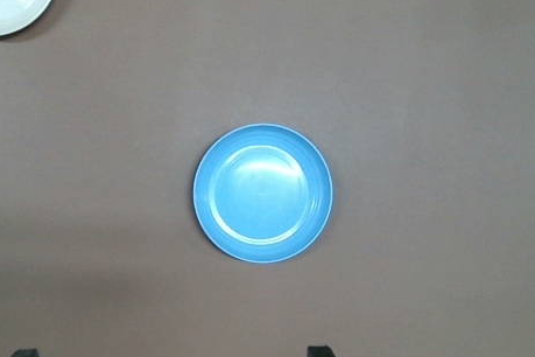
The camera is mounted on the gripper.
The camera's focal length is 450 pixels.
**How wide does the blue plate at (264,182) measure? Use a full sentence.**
The span of the blue plate at (264,182) from edge to edge is 196 millimetres.

